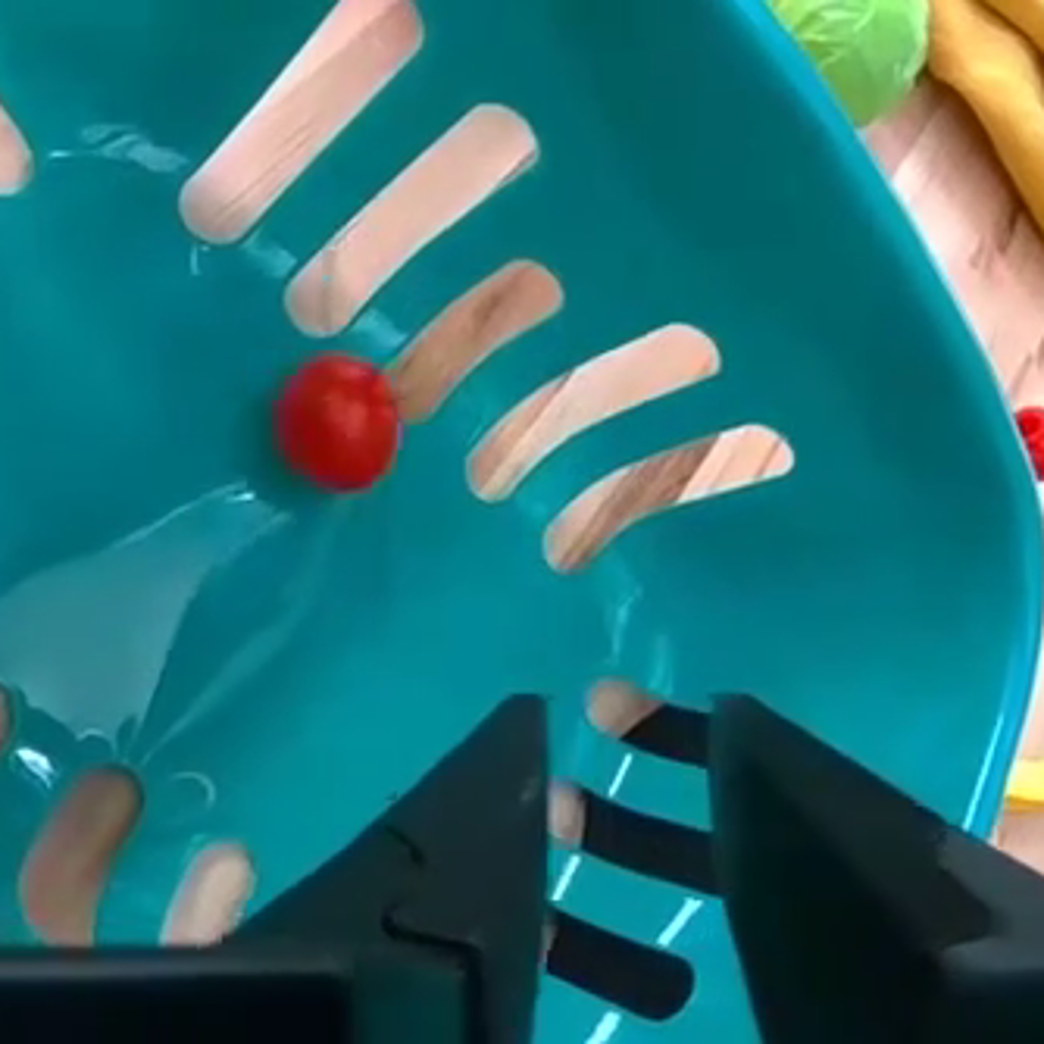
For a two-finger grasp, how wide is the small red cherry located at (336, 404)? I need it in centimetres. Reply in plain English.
From the image, the width of the small red cherry located at (336, 404) is estimated at 2.5 centimetres.
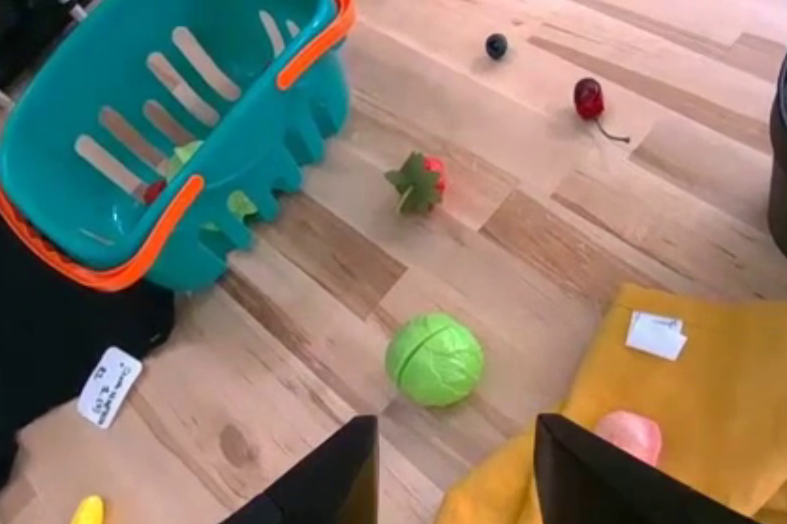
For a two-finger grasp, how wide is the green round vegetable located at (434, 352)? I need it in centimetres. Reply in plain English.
From the image, the width of the green round vegetable located at (434, 352) is estimated at 5.0 centimetres.
